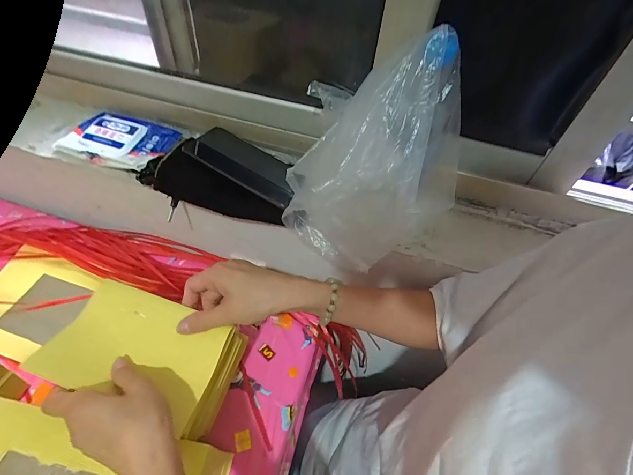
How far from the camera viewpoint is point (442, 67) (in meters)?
0.28

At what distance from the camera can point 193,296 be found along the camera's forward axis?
0.37 metres

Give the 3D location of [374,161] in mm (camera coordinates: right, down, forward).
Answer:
(51, -68, 293)

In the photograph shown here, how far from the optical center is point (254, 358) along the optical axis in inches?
17.83

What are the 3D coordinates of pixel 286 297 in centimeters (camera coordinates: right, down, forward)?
(-3.0, 6.0, 33.2)

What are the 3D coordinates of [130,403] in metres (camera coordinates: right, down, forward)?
(-0.149, 0.133, 0.265)

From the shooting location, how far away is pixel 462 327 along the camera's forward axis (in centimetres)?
34.9

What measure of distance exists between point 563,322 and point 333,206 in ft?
0.65

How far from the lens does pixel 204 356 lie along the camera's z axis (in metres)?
0.34

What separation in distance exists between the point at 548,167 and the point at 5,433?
2.203 feet

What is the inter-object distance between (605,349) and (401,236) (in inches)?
7.11

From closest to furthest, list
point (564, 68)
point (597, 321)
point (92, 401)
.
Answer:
point (597, 321)
point (92, 401)
point (564, 68)

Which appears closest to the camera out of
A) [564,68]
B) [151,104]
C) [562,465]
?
[562,465]

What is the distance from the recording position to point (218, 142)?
1.674 feet

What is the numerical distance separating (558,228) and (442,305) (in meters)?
0.20

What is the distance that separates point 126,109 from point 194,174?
21.0 centimetres

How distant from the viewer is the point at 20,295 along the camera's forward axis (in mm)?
495

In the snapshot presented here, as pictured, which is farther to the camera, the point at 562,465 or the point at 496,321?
the point at 496,321

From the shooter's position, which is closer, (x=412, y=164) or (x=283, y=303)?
(x=412, y=164)

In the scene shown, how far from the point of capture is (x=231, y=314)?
13.11 inches

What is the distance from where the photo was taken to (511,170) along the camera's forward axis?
0.44 m

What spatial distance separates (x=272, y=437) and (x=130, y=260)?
1.094ft

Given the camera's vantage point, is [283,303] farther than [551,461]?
Yes
